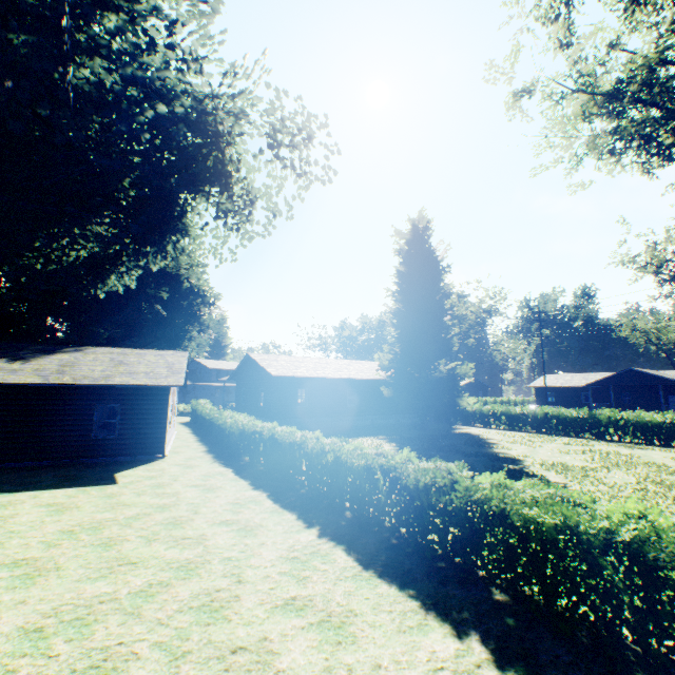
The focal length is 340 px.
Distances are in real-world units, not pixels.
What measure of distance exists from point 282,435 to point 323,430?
53.3 ft

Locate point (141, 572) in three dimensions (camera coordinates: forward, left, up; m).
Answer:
(6.30, 3.65, -4.38)

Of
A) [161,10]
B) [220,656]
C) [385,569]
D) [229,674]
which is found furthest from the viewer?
[161,10]

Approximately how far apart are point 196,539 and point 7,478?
10540 mm

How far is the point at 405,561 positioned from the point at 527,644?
2.55 meters

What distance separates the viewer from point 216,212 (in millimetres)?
14133

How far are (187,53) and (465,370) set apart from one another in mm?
27376

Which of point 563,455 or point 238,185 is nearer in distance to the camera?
point 238,185

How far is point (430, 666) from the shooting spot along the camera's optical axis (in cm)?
421

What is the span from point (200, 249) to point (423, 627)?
141 ft

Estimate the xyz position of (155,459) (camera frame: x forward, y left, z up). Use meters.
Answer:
(16.45, 8.87, -5.94)

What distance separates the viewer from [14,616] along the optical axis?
5051mm

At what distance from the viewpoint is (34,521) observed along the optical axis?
28.3 feet

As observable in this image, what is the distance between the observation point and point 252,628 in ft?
15.9

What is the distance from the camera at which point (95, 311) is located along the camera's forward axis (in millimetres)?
32438

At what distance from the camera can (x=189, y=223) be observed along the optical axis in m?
15.2

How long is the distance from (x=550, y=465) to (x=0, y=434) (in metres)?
24.5

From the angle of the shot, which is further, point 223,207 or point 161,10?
point 223,207

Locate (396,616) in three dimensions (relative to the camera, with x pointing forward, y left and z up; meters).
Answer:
(5.13, -0.89, -4.24)

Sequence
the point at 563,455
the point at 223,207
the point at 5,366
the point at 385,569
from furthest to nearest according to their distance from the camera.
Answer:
the point at 563,455 > the point at 5,366 > the point at 223,207 > the point at 385,569

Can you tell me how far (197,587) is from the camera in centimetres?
582

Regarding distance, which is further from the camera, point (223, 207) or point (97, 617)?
point (223, 207)

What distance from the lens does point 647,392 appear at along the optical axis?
151ft
